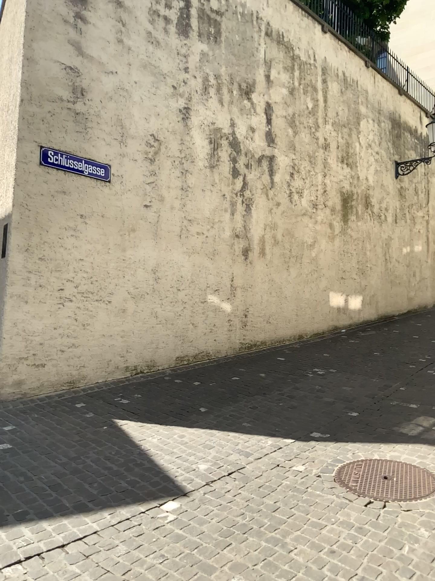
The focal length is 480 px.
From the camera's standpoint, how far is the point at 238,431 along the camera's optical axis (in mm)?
4578

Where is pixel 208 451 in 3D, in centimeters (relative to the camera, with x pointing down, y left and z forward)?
(136, 8, 405)

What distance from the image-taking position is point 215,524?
2879 millimetres

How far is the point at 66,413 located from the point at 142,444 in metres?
1.07

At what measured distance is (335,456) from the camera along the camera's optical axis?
3973mm

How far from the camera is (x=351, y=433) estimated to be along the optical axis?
14.7 ft

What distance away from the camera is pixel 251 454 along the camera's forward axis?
4.02 meters

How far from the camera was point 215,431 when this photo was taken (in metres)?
4.55

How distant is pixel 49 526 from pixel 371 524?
1911 mm

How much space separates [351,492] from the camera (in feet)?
10.8

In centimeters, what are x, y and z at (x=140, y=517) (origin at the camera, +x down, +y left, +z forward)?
(140, 48, 296)

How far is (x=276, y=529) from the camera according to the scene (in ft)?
9.29

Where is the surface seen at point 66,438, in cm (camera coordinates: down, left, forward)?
(126, 130, 411)

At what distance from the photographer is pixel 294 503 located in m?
3.13
